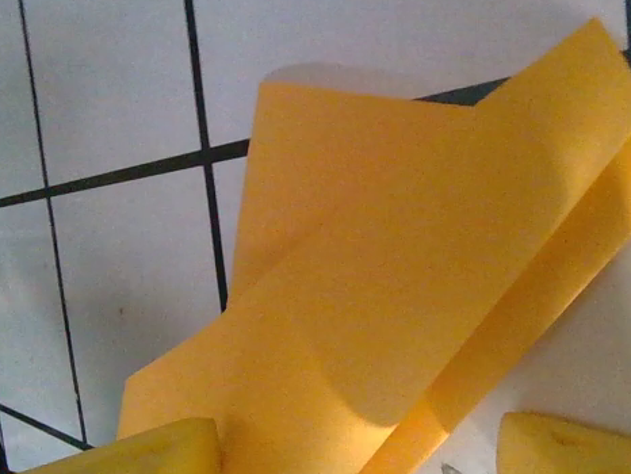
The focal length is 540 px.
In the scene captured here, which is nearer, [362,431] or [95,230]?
[362,431]

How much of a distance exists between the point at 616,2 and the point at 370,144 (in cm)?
4.4

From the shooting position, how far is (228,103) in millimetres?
131

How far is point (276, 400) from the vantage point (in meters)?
0.090

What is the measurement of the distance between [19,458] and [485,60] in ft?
0.939

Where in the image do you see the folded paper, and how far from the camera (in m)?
[427, 267], 0.077 m

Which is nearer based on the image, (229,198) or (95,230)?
(229,198)

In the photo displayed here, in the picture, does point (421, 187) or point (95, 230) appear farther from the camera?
point (95, 230)

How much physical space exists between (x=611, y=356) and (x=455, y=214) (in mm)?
33

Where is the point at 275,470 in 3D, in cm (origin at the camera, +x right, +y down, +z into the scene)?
(-0.7, 4.0, 9.0)

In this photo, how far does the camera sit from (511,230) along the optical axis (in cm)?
7.1

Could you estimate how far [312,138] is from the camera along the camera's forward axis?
0.355ft

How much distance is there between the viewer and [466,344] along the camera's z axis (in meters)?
0.084

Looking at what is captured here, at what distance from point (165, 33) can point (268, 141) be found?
51 mm

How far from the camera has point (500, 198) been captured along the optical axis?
2.80 inches

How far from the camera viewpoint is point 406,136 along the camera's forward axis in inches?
3.70

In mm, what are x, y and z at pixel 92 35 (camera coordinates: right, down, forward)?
(-69, -62, 170)

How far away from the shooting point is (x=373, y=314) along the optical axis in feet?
0.267
